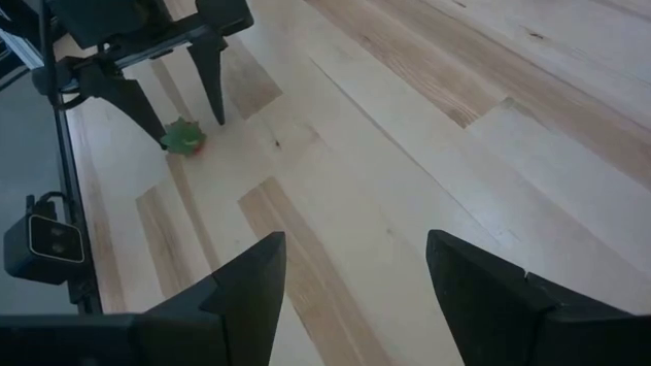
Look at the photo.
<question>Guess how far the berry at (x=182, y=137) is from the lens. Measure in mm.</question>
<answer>320</answer>
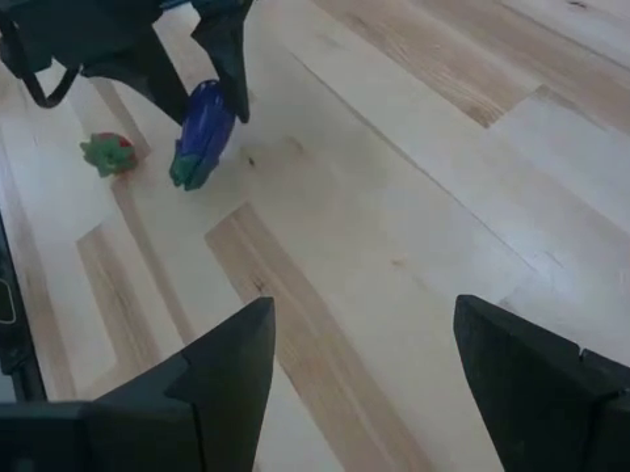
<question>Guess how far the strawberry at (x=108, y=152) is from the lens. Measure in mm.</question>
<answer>323</answer>
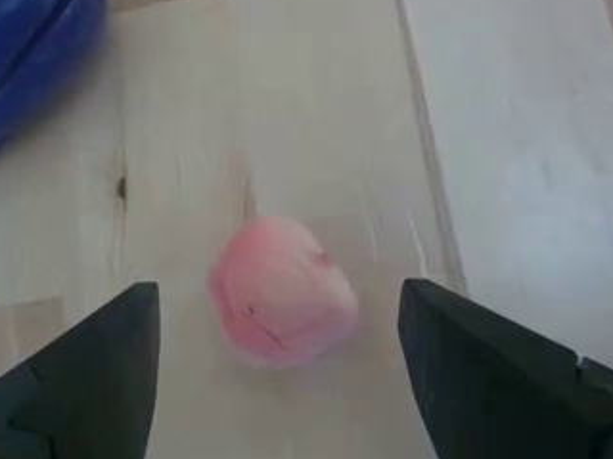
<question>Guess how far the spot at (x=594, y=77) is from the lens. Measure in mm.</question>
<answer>151</answer>
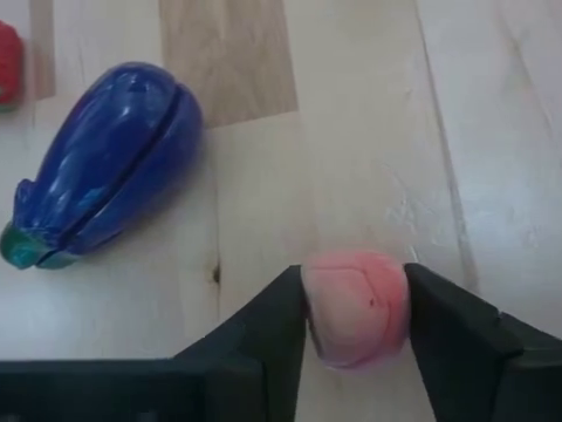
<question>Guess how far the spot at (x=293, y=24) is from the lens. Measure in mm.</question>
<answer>125</answer>
